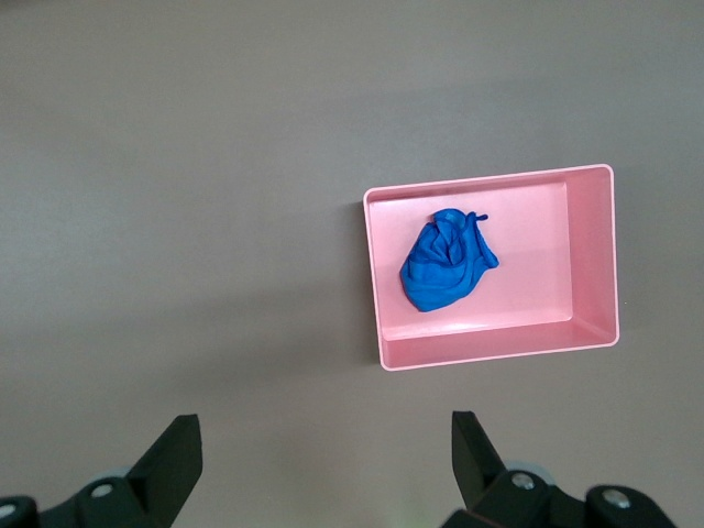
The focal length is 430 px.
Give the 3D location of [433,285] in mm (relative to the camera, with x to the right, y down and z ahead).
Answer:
(114, 28, 614)

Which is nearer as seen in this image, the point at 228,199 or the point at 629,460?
the point at 228,199

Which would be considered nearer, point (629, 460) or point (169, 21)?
point (169, 21)

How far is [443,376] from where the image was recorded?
2.180 ft

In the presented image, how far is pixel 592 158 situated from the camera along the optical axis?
62.5cm

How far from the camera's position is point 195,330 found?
25.71 inches

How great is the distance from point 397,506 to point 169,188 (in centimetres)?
61.6

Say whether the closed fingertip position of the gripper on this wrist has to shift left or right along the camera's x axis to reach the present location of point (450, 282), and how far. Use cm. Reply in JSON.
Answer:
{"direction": "right", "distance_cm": 14.8}

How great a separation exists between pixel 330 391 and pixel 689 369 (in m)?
0.566

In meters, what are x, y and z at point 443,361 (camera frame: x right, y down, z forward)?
(0.121, 0.130, 0.580)

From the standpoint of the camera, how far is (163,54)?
60.4cm

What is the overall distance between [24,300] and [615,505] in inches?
31.06

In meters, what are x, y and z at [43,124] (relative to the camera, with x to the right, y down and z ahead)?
(-0.455, -0.206, 0.615)

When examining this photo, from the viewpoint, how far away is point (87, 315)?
25.57 inches

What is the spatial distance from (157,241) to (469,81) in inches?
20.28

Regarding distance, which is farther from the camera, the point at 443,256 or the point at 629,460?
the point at 629,460

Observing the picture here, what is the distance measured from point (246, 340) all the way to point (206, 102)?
0.357 m

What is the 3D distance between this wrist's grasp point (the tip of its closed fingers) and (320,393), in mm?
523

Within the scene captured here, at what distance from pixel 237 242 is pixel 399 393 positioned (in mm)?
342

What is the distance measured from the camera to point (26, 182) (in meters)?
0.625

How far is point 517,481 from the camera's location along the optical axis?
0.343 ft

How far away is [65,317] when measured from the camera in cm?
64.9

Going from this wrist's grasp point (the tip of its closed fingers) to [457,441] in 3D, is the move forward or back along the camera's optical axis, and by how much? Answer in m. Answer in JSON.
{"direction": "back", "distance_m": 0.022}

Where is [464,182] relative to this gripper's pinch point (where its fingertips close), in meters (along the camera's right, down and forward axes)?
(0.153, -0.168, 0.385)

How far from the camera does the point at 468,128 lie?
619mm
